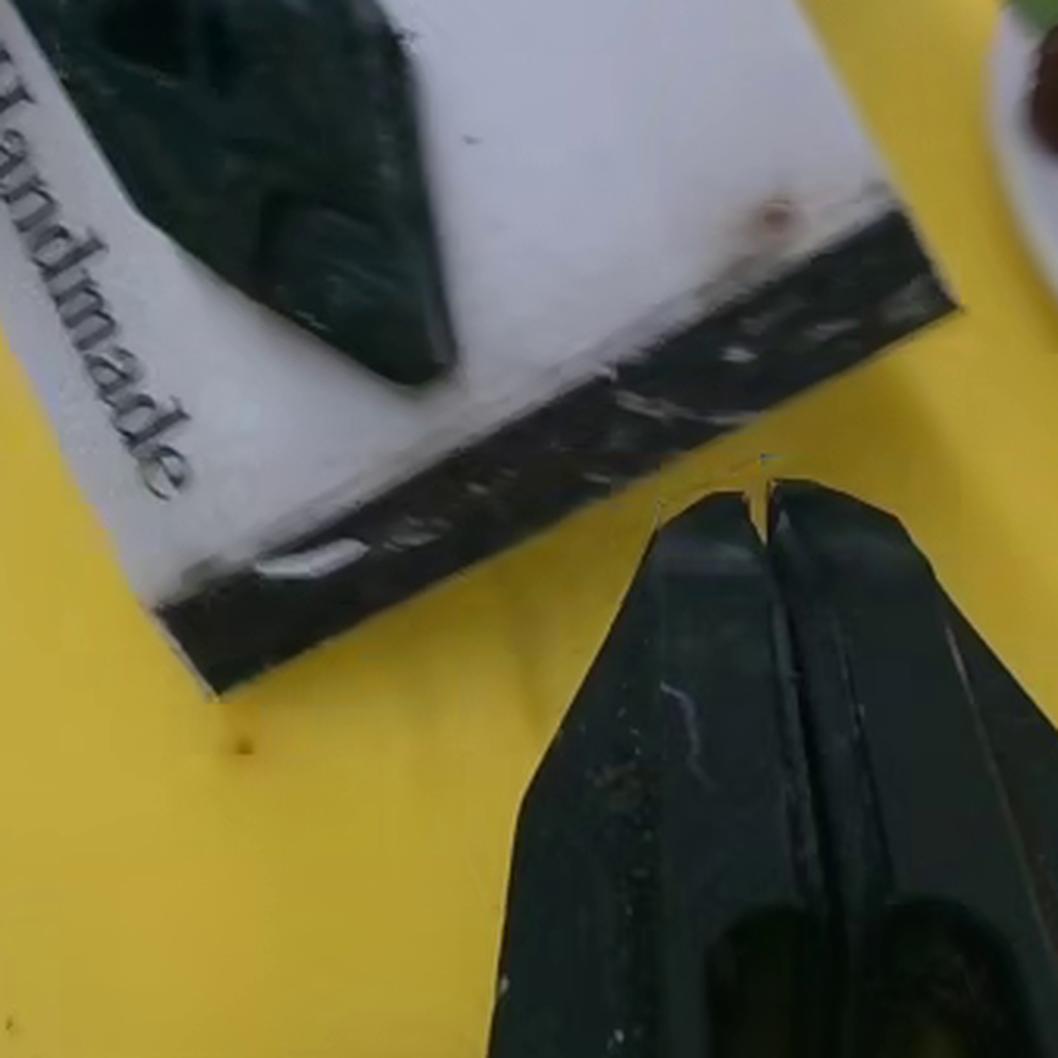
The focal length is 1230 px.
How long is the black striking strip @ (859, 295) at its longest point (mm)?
74
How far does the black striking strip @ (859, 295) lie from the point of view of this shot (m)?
0.098
